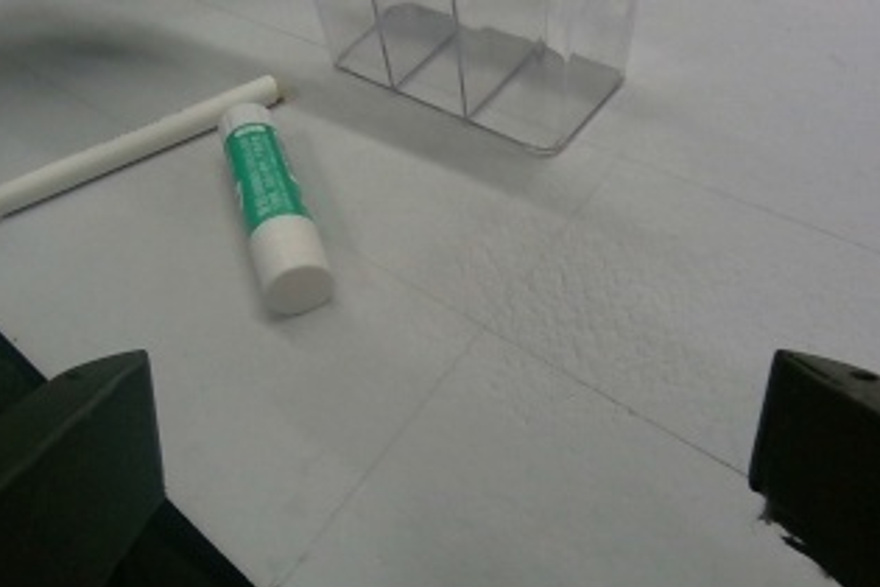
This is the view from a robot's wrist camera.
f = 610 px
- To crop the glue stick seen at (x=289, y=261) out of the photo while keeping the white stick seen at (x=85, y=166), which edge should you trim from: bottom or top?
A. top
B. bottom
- B
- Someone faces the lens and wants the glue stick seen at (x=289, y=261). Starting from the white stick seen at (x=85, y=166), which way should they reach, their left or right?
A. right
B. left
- B
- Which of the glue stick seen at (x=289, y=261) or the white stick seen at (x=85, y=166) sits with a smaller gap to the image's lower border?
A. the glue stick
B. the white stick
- A
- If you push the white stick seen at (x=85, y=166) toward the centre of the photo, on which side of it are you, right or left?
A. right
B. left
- B
